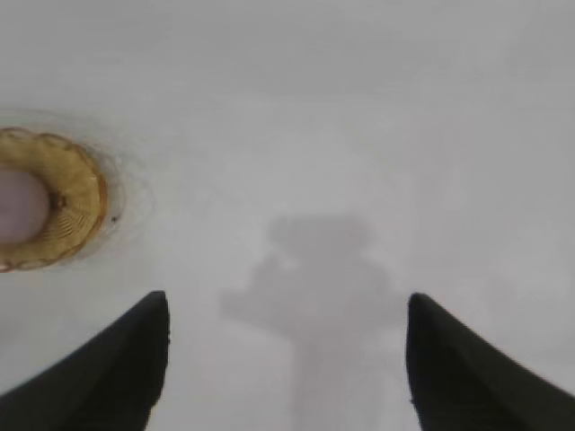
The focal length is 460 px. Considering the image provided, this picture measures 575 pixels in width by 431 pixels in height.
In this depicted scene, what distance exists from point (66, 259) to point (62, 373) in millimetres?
379

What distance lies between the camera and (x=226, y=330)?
40.8 centimetres

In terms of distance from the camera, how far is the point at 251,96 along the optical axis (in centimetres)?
43.4

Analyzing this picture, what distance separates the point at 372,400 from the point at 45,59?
1.438ft

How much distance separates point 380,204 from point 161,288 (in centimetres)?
21.2

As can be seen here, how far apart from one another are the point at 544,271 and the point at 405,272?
0.119 meters

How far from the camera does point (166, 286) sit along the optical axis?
41.4 cm

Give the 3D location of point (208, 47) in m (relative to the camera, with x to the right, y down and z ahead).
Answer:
(-0.078, -0.153, 0.442)

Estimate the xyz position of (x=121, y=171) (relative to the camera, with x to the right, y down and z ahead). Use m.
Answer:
(-0.157, -0.033, 0.431)

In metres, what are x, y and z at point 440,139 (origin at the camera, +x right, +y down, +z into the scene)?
(0.138, -0.062, 0.426)

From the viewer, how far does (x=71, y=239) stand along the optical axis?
0.416 meters

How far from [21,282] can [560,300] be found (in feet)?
1.573

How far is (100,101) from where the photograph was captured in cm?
43.9

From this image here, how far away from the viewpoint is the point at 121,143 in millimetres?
433

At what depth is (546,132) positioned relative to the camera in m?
0.423

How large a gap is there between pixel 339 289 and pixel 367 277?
2.8 cm

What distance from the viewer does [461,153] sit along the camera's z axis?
423 millimetres

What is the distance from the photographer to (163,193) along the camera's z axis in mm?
426
